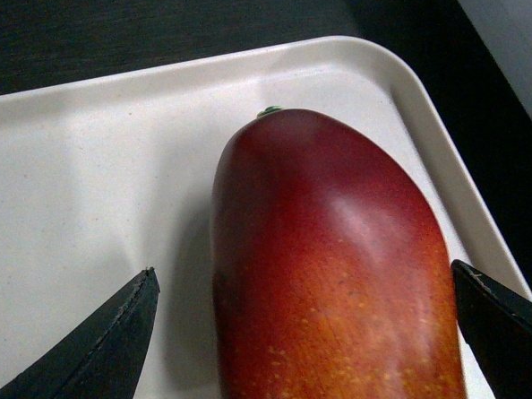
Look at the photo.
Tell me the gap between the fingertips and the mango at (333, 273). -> The mango at (333, 273) sits 3.0 cm from the gripper's fingertips.
